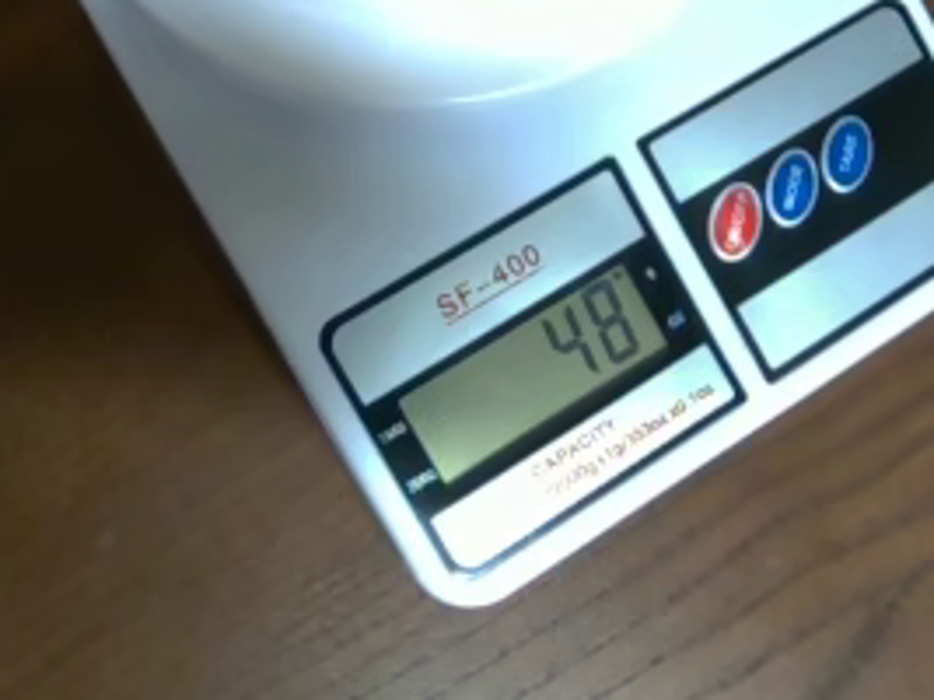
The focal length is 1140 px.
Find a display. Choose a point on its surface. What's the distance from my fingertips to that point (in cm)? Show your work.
Where the fingertips would meet: at (443, 641), depth ≈ 9.5 cm
Display: at (550, 362), depth ≈ 21.9 cm
Forward = object depth - fingertip depth = 21.9 - 9.5 = 12.4 cm
Right of the fingertips ≈ 1.9 cm
Down from the fingertips ≈ -1.0 cm
Total distance = √(forward² + right² + down²) = √(12.4² + 1.9² + (-1.0)²) = 12.6 cm
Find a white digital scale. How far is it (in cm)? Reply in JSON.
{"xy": [578, 250], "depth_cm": 22.1}
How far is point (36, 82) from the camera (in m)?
0.234
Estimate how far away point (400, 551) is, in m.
0.211
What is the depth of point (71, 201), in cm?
23.0
